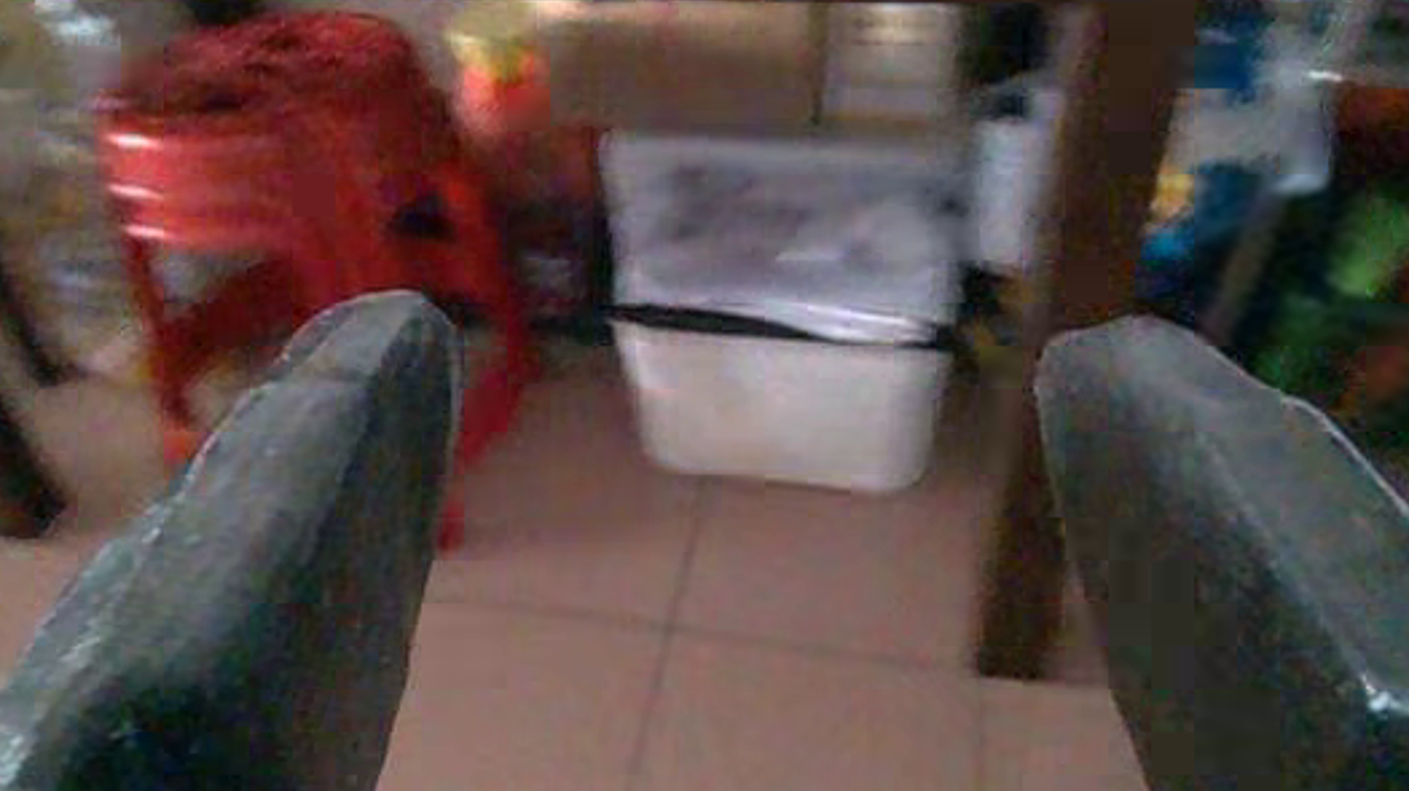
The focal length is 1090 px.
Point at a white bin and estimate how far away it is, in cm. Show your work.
Position in the image: (717, 384)
Endpoints: (633, 395), (932, 423)
Apparent size = sqrt((932 - 633)^2 + (423 - 395)^2) = 300 px
True size ≈ 29.1 cm
Distance from the camera = focal length * true size / apparent size = 1090 * 29.1 / 300 = 105.7 cm
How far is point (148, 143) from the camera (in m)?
0.885
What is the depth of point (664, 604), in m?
1.009
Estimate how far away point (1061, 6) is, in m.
0.568
